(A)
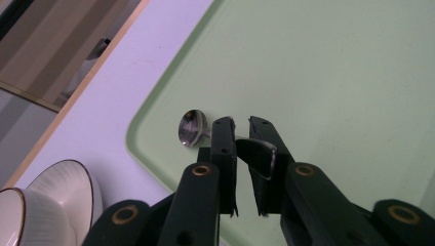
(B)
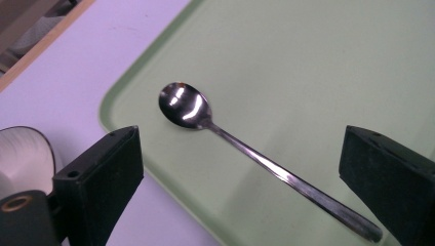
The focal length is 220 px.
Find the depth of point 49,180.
Roughly 21.1 centimeters from the viewpoint.

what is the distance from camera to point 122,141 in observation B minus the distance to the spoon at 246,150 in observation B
Close to -8.8 centimeters.

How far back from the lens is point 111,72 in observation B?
26.6 centimeters or so.

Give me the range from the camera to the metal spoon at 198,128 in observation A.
Roughly 20.5 centimeters.

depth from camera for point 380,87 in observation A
I'd estimate 15.1 centimeters.

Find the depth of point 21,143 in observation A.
I'd estimate 114.7 centimeters.

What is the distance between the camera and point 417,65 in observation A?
Estimated at 14.6 centimeters.

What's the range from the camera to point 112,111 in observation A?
About 31.8 centimeters.

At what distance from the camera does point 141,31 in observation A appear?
Looks like 37.9 centimeters.

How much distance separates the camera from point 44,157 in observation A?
36.2 centimeters.

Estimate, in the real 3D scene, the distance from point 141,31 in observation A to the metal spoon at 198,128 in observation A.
Close to 26.3 centimeters.

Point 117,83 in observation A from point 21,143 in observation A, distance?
It's about 118.7 centimeters.

